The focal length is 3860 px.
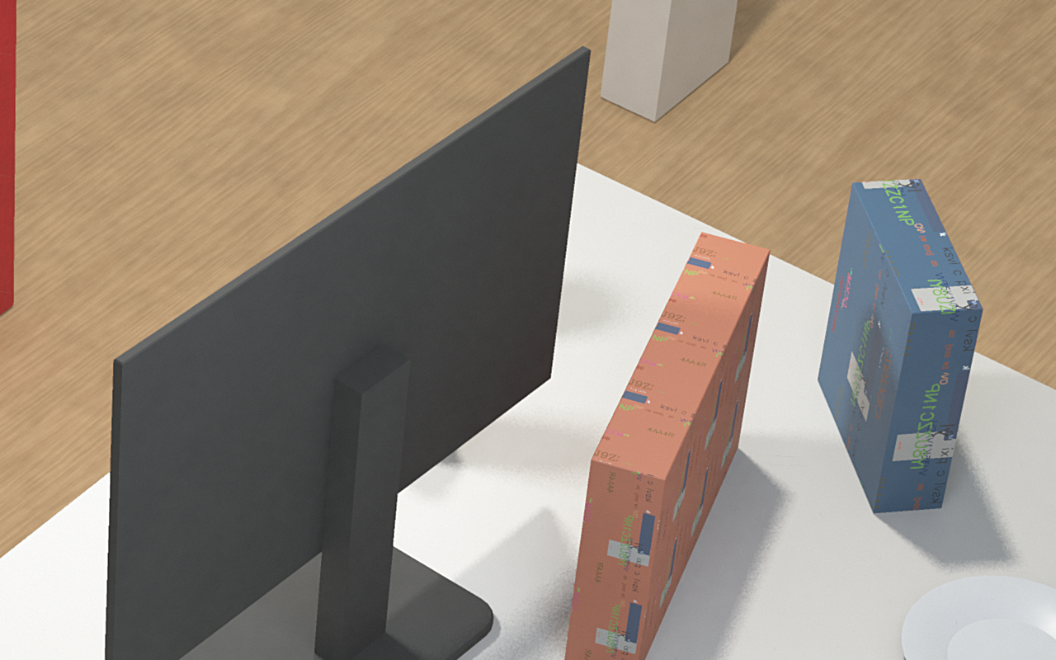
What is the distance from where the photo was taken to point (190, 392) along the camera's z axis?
261.1 cm

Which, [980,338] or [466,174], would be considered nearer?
[466,174]

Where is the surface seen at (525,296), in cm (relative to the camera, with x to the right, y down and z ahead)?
(-0.2, -2.6, 295.2)

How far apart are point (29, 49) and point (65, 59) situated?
0.161 feet

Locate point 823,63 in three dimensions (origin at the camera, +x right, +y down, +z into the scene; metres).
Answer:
(0.378, -0.340, 4.931)

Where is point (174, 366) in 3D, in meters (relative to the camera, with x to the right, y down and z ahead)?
(-0.236, 0.025, 2.578)

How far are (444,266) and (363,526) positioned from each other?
202mm

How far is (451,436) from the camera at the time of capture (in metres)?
2.957

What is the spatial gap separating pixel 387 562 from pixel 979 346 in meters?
1.725

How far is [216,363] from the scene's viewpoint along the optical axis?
8.599 ft

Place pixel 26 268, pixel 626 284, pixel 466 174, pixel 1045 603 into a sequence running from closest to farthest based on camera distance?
1. pixel 466 174
2. pixel 1045 603
3. pixel 626 284
4. pixel 26 268

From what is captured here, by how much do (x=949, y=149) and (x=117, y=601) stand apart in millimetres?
2334

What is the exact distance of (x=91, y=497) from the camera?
3061mm

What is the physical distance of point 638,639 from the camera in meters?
2.923

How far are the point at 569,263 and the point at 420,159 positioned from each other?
25.15 inches

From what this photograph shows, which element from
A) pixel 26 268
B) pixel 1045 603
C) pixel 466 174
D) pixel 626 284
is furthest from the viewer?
pixel 26 268

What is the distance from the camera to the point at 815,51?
16.246 ft

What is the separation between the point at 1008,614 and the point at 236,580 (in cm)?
64.5

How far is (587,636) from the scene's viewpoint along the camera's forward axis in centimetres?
293.7

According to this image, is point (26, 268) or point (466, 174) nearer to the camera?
point (466, 174)

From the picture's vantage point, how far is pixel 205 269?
176.55 inches

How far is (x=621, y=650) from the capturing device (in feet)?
9.629

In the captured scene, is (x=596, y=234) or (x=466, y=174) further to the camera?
(x=596, y=234)
